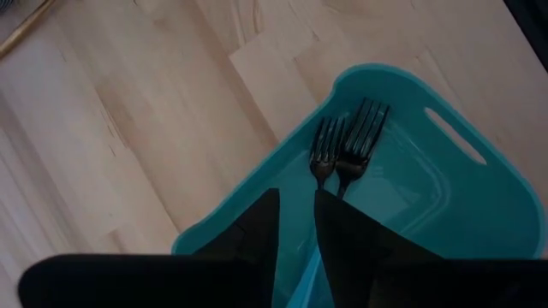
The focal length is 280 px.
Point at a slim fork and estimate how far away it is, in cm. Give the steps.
Pixel: (360, 138)
Edges: (340, 143), (371, 154)
Size in pixels = sqrt((371 - 340)^2 + (154 - 143)^2) = 33 px
True size: about 2.6 cm
Depth = focal length * true size / size in pixels = 280 * 2.6 / 33 = 22.1 cm
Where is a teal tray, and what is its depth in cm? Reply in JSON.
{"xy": [449, 197], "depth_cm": 21.7}
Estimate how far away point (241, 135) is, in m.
0.255
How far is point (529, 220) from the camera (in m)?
0.193
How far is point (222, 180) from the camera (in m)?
0.265
